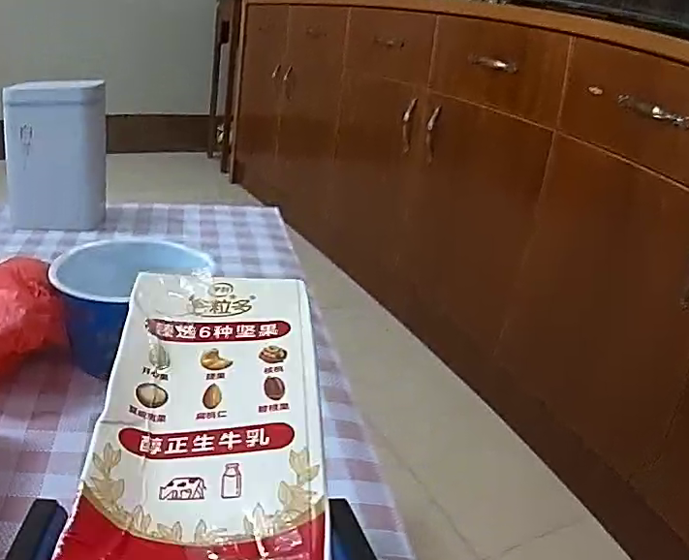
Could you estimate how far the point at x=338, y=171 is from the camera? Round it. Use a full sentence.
The photo places the point at x=338, y=171 at a depth of 5 ft.
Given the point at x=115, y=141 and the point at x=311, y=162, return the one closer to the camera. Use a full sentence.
Looking at the point at x=115, y=141 and the point at x=311, y=162, what sits nearer the lens is the point at x=311, y=162.
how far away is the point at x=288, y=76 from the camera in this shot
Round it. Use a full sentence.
Along the camera's viewing axis, the point at x=288, y=76 is 6 ft out.
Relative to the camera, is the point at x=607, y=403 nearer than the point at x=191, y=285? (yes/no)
no
